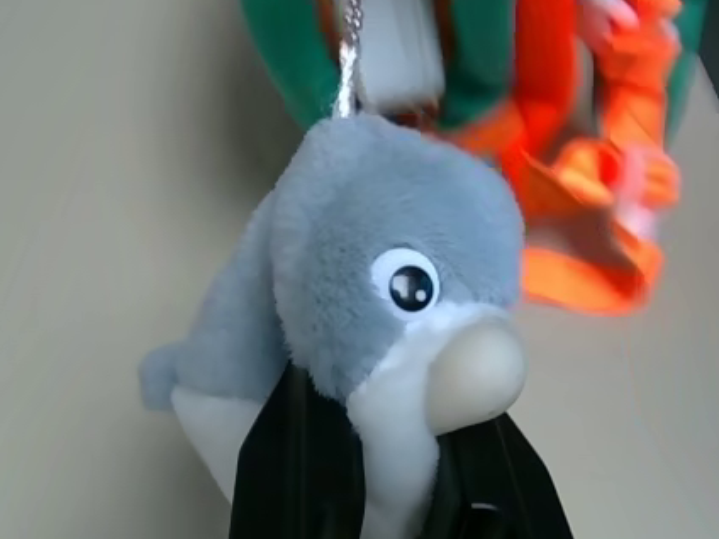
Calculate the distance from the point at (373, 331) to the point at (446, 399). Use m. about 0.014 m
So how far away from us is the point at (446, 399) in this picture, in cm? about 9.6 cm
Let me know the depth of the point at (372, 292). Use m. about 0.099 m
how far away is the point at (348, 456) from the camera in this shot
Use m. about 0.093 m
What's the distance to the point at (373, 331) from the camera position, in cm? about 9.8 cm
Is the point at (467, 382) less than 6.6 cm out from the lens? no
